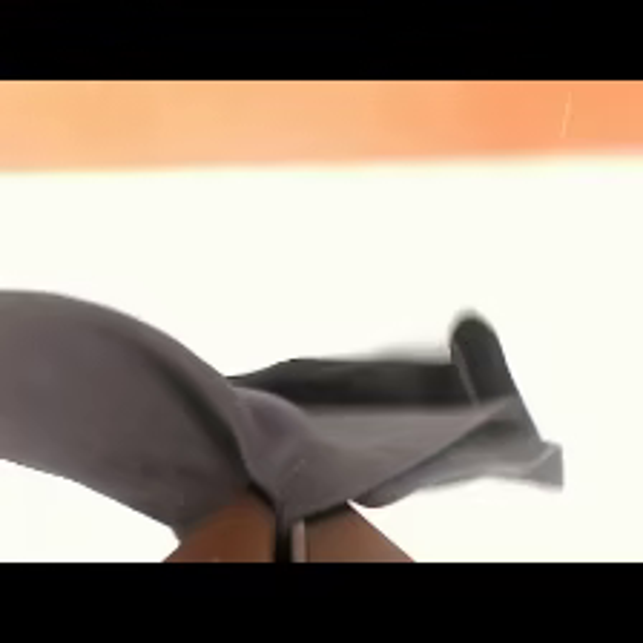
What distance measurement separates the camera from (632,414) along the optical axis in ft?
1.544

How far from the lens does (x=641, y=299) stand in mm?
483

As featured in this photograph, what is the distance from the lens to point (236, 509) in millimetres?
160

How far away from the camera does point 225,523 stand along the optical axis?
5.91 inches
